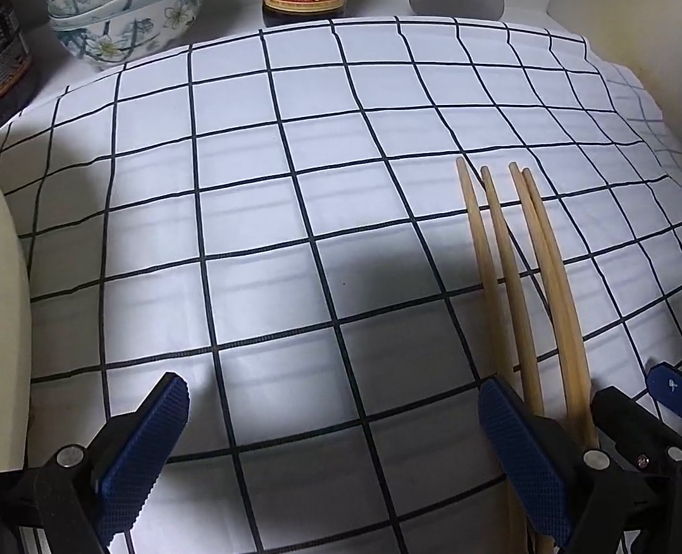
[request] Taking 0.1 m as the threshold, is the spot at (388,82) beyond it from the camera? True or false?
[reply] True
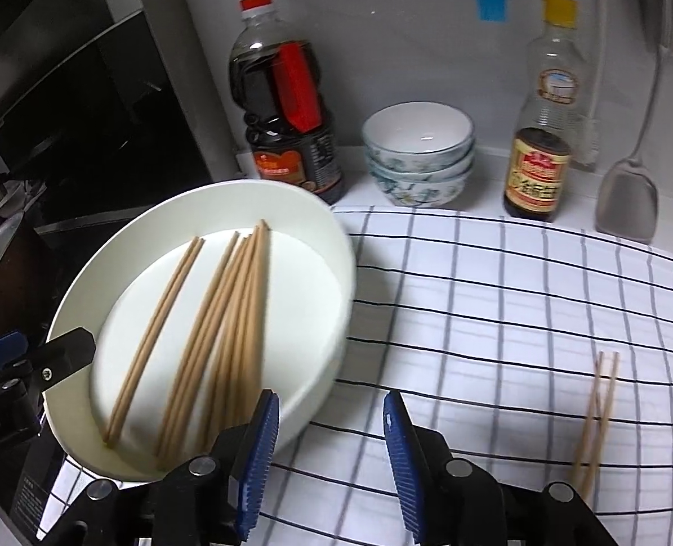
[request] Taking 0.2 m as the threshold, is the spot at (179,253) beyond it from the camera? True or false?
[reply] True
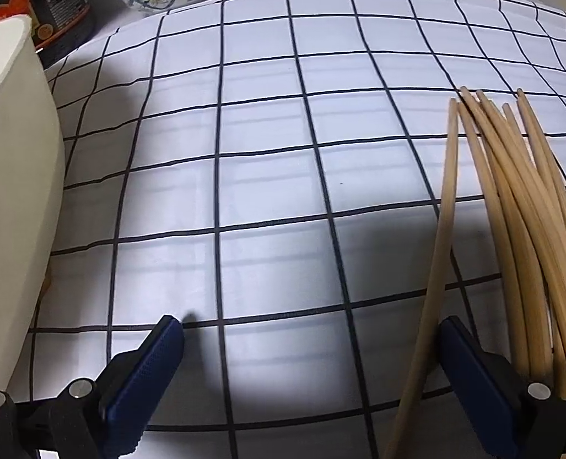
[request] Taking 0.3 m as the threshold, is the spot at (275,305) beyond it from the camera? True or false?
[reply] False
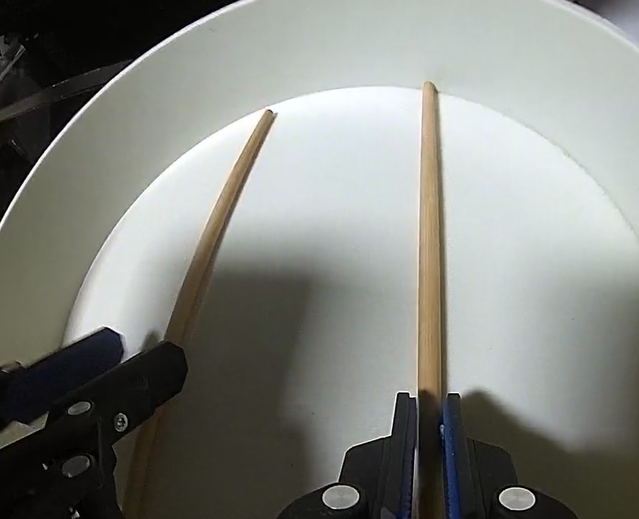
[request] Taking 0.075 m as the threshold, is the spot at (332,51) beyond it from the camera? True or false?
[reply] True
